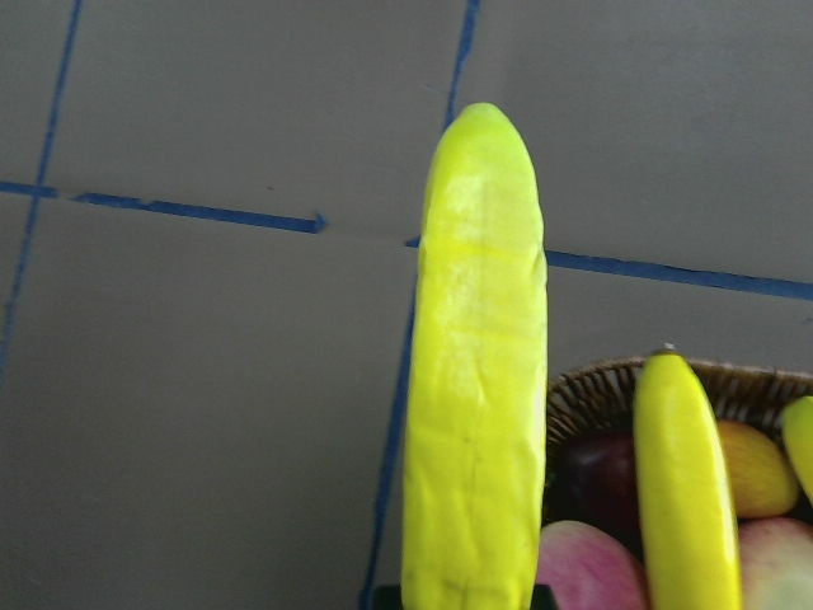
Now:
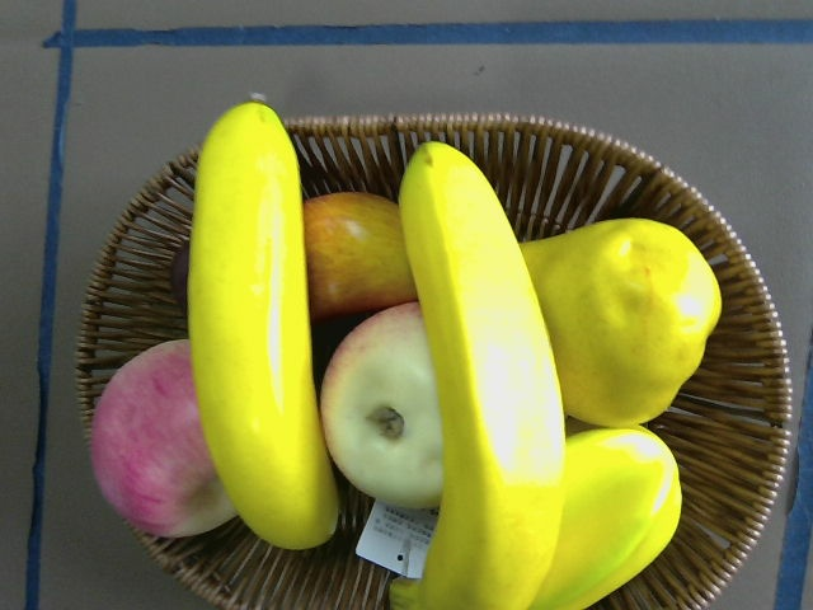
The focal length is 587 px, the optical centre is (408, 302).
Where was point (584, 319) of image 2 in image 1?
out of view
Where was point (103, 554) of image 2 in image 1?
out of view
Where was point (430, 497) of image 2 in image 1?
out of view
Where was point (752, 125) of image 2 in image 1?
out of view
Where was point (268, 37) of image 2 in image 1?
[616, 268]
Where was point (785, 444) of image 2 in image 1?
out of view
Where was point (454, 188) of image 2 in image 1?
out of view
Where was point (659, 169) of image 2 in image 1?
out of view
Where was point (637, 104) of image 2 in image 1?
out of view
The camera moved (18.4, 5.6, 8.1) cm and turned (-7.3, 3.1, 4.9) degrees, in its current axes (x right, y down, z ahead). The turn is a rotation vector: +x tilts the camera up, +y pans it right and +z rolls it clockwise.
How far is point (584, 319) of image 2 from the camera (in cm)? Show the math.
Same point in image 1: out of view, so can't triangulate
Estimated depth ≈ 19.4 cm
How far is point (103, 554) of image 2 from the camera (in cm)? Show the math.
Same point in image 1: out of view, so can't triangulate
Estimated depth ≈ 34.4 cm
